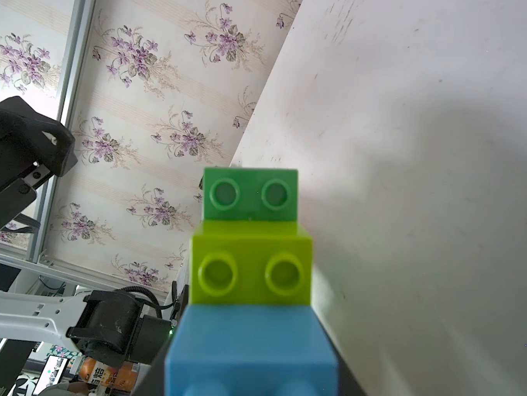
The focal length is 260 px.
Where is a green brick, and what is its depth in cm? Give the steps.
Location: (264, 183)
Endpoints: (204, 193), (297, 195)
Size in the image = √((297 - 204)² + (195 - 193)²) = 93 px
True size ≈ 3.2 cm
Distance = focal length · true size / size in the image = 260 · 3.2 / 93 = 8.9 cm
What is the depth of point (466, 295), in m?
0.082
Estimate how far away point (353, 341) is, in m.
0.116
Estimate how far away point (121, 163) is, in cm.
66.9
